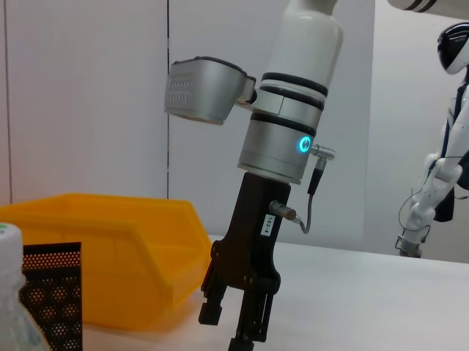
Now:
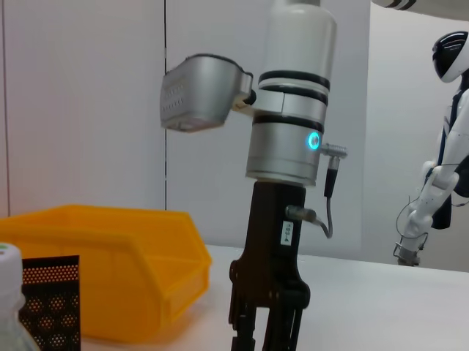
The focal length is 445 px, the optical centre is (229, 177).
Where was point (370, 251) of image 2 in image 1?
[372, 243]
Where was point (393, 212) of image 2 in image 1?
[395, 204]
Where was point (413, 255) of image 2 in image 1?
[415, 247]
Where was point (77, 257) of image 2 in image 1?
[79, 243]
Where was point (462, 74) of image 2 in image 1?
[466, 65]
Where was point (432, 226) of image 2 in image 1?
[435, 219]
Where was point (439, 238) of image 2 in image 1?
[442, 230]
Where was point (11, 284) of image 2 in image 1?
[11, 264]
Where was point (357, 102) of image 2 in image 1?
[361, 92]
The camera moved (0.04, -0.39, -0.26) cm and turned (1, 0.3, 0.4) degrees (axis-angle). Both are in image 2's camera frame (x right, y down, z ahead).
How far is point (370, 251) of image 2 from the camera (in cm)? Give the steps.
Same point in image 1: (372, 243)
Lens distortion: small
With the camera's turn undone = (372, 243) rotated by (-1, -0.3, -0.4) degrees = (370, 250)
Shift in y = 250 - 251 = -1 px, too small to triangulate
Estimated depth ~ 232.6 cm
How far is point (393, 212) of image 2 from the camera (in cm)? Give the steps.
Same point in image 1: (395, 204)
Lens distortion: small
With the camera's turn undone = (395, 204) rotated by (-1, -0.3, -0.4) degrees = (393, 211)
Shift in y = 211 - 212 = -1 px, too small to triangulate
Estimated depth ~ 227.6 cm
